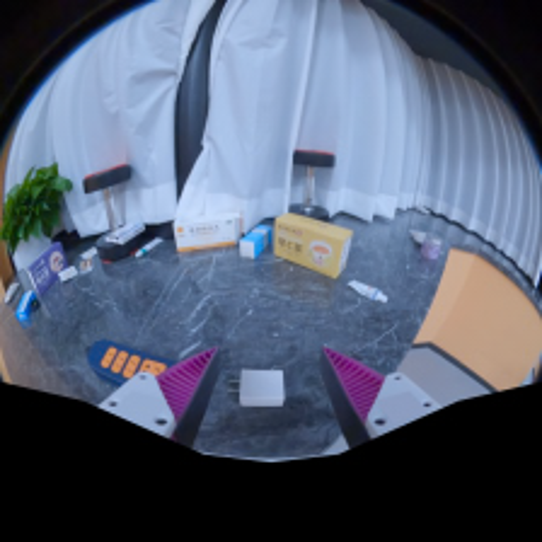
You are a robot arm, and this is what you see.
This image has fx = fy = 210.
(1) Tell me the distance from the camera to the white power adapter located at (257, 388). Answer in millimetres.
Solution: Around 217 mm.
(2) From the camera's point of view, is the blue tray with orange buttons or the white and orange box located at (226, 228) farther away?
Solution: The white and orange box is further.
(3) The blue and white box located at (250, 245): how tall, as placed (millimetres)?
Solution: Its top is 43 mm up.
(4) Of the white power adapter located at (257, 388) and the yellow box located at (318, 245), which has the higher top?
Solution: It's the yellow box.
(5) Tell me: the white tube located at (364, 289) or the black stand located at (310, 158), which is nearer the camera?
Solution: The white tube is nearer.
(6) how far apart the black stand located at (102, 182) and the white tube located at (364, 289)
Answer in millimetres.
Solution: The distance is about 694 mm.
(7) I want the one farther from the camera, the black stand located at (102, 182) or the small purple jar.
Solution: The more distant is the small purple jar.
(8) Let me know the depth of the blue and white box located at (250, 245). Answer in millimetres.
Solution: It's roughly 512 mm from the lens.
